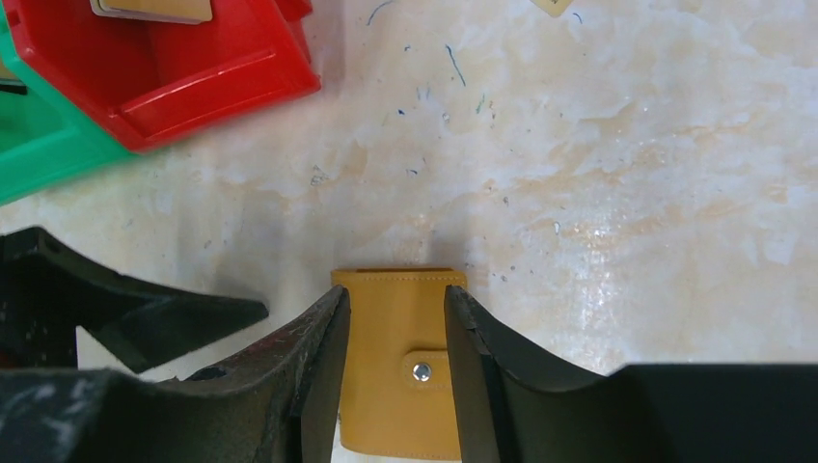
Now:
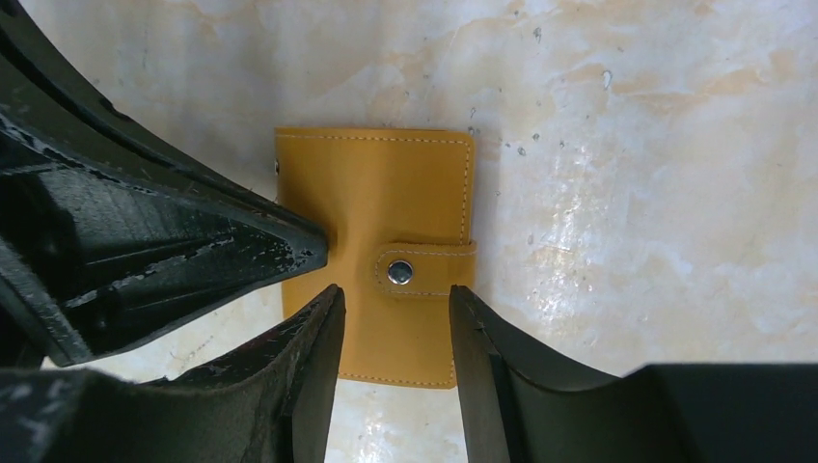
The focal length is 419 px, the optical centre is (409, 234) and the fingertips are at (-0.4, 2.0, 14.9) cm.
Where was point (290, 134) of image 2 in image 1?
[341, 277]
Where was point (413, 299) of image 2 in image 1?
[432, 391]
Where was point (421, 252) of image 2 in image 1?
[436, 356]
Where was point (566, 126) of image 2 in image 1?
[533, 260]
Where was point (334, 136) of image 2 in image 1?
[370, 277]
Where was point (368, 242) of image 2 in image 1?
[400, 351]
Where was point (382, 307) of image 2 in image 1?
[409, 398]
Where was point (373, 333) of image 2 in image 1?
[406, 418]
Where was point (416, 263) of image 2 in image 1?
[433, 365]
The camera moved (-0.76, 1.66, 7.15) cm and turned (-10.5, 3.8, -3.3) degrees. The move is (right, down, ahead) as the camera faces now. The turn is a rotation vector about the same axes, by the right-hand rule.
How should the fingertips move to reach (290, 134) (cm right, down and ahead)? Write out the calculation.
In image 1: (341, 277)
Lens distortion: small
With the camera's turn undone = (341, 277) rotated by (10.5, -3.8, 3.3) degrees = (312, 195)
Shift in y = 195 - 134 = 61 px
Pixels from centre = 195 - 234 = -39 px
Depth = (focal length * move down - pixels from centre * move ahead) / shift = (419 * 1.66 - (-39) * 7.15) / 61 = (695.54 - (-278.85)) / 61 = 974.39 / 61 = 16.0 cm
Right of the camera = (x - centre x) * depth / focal length = (290 - 409) * 16.0 / 419 = -4.5 cm
Down from the camera = (y - centre y) * depth / focal length = (134 - 234) * 16.0 / 419 = -3.8 cm
From the fingertips = (right, down, depth) - fingertips = (-4.5, -3.8, 16.0) - (-0.4, 2.0, 14.9) = (-4.1, -5.8, 1.1) cm
If I closed now, would that point be between the fingertips? no
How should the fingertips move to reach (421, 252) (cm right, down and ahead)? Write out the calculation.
In image 1: (436, 356)
Lens distortion: small
With the camera's turn undone = (436, 356) rotated by (10.5, -3.8, 3.3) degrees = (403, 276)
Shift in y = 276 - 252 = 24 px
Pixels from centre = 276 - 234 = 42 px
Depth = (focal length * move down - pixels from centre * move ahead) / shift = (419 * 1.66 - 42 * 7.15) / 24 = (695.54 - 300.3) / 24 = 395.24 / 24 = 16.5 cm
Right of the camera = (x - centre x) * depth / focal length = (421 - 409) * 16.5 / 419 = 0.5 cm
Down from the camera = (y - centre y) * depth / focal length = (252 - 234) * 16.5 / 419 = 0.7 cm
From the fingertips = (right, down, depth) - fingertips = (0.5, 0.7, 16.5) - (-0.4, 2.0, 14.9) = (0.9, -1.3, 1.6) cm
If I closed now, would that point be between the fingertips? no
